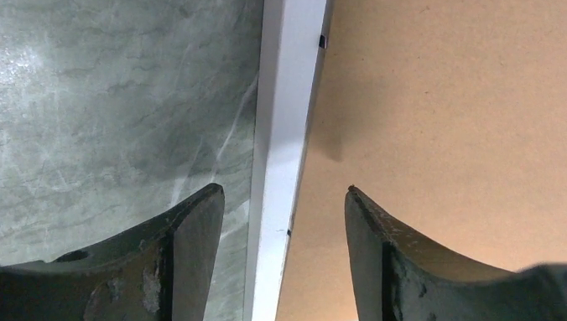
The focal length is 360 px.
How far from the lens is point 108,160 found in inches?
5.28

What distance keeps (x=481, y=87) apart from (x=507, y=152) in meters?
0.05

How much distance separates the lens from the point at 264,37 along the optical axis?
0.413 feet

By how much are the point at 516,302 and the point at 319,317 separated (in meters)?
0.26

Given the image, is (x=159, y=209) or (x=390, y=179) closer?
(x=159, y=209)

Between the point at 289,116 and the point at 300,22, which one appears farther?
the point at 289,116

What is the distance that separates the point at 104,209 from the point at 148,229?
6.2 centimetres

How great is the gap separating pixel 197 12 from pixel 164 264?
0.249 feet

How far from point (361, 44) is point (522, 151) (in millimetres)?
128

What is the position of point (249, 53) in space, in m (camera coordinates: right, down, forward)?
(-0.012, -0.039, 0.130)

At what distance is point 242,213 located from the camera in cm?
18.4

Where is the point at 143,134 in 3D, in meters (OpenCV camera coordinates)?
(-0.051, -0.010, 0.133)

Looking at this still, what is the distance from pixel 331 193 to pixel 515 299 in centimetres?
14.3

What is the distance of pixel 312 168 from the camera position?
0.16 metres

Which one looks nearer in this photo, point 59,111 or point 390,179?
point 59,111

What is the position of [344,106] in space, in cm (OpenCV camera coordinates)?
(2.5, -2.2, 14.8)

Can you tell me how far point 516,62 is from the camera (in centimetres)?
15.9

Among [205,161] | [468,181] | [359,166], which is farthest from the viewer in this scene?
[468,181]

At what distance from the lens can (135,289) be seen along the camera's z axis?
72 millimetres

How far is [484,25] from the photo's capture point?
0.14 meters

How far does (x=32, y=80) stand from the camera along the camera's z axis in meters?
0.11

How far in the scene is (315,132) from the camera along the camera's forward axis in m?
0.15

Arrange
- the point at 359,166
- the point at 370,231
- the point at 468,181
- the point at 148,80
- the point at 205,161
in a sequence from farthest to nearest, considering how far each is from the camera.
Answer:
the point at 468,181
the point at 359,166
the point at 205,161
the point at 148,80
the point at 370,231
